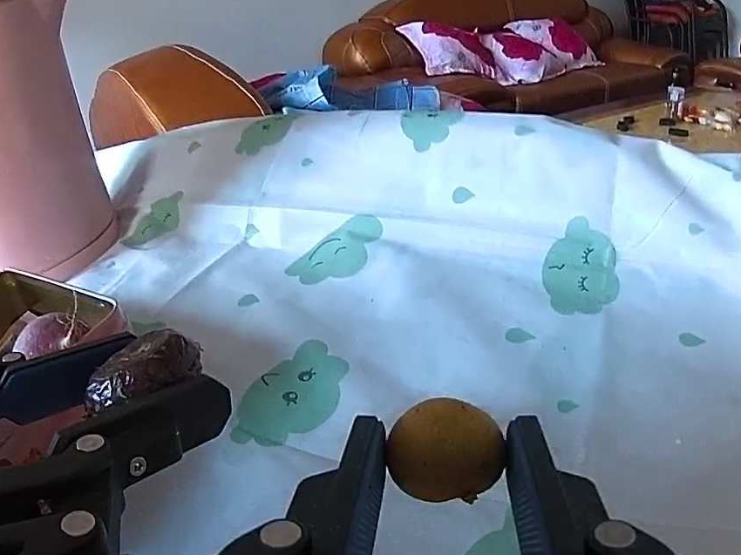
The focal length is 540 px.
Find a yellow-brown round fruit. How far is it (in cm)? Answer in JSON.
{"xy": [442, 447], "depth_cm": 11.4}
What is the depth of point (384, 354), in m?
0.25
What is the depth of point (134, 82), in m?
1.17
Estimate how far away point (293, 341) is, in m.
0.26
